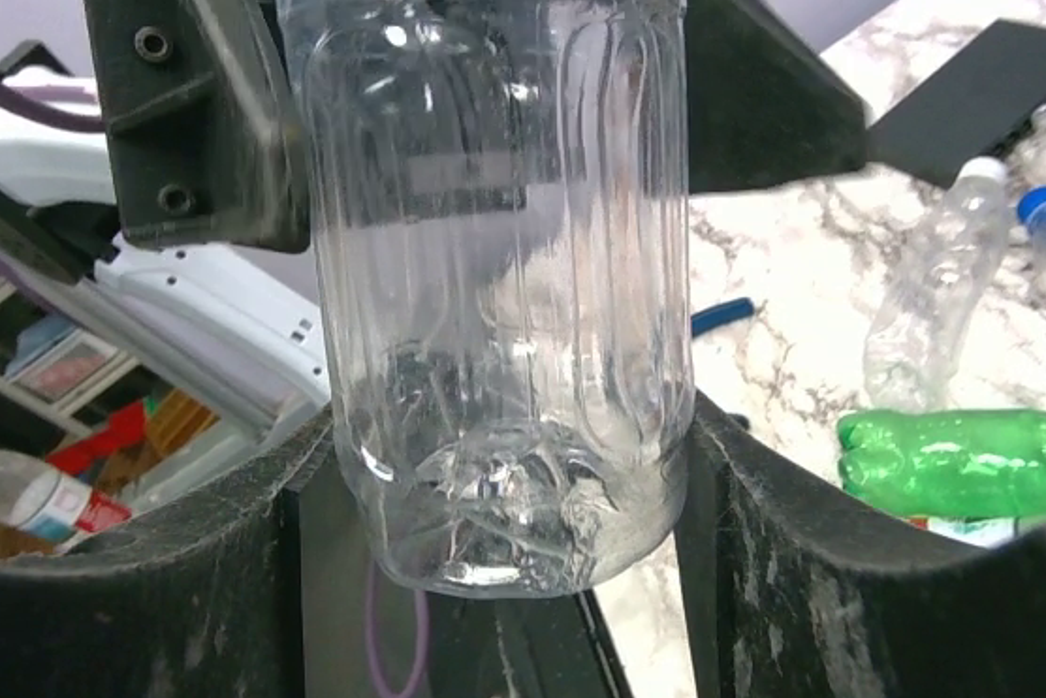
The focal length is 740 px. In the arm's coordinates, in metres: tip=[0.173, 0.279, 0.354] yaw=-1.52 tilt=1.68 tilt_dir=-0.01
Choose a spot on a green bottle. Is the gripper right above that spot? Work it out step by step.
Green bottle: at (973, 465)
Going straight down, the gripper lands at: (533, 399)
Gap right in the picture ≈ 0.093 m
Gap up in the picture ≈ 0.124 m (as if seen from straight overhead; perspective puts the point's pixel below the landing spot)
Picture right, in the arm's axes = (cos(yaw), sin(yaw)) = (cos(-1.52), sin(-1.52)) = (0.051, -0.999)
Picture up, in the arm's axes = (-sin(yaw), cos(yaw)) = (0.999, 0.051)
Move = gap right × picture right + gap up × picture up = 0.093 × (0.051, -0.999) + 0.124 × (0.999, 0.051) = (0.129, -0.087) m
New position = tip + move = (0.173, 0.279) + (0.129, -0.087) = (0.302, 0.192) m
Distance to move = √(0.129² + (-0.087)²) = 0.156 m
Lined up (within 0.02 m)? 0.156 ≥ 0.02, so no
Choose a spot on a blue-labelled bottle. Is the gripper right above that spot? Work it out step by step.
Blue-labelled bottle: at (484, 0)
Going straight down, the gripper lands at: (533, 399)
Gap right in the picture ≈ 0.036 m (as if seen from straight overhead; perspective puts the point's pixel left of the landing spot)
Gap up in the picture ≈ -0.004 m
Picture right, in the arm's axes = (cos(yaw), sin(yaw)) = (cos(-1.52), sin(-1.52)) = (0.051, -0.999)
Picture up, in the arm's axes = (-sin(yaw), cos(yaw)) = (0.999, 0.051)
Move = gap right × picture right + gap up × picture up = 0.036 × (0.051, -0.999) + (-0.004) × (0.999, 0.051) = (-0.002, -0.036) m
New position = tip + move = (0.173, 0.279) + (-0.002, -0.036) = (0.171, 0.243) m
Distance to move = √((-0.002)² + (-0.036)²) = 0.036 m
Lined up (within 0.02 m)? 0.036 ≥ 0.02, so no
